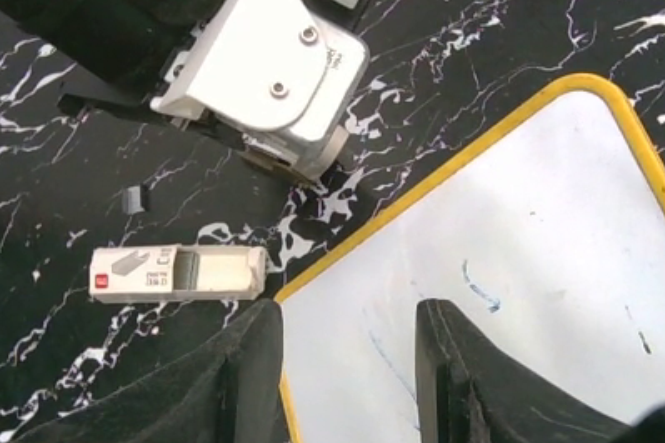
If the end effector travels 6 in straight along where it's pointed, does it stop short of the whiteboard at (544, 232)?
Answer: No.
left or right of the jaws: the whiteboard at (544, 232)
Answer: Pretty sure it's right.
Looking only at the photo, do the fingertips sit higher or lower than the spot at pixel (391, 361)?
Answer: In the photo, the fingertips appear higher than the spot at pixel (391, 361).
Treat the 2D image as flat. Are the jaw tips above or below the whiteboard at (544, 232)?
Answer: The jaw tips appear below the whiteboard at (544, 232) in the 2D image.
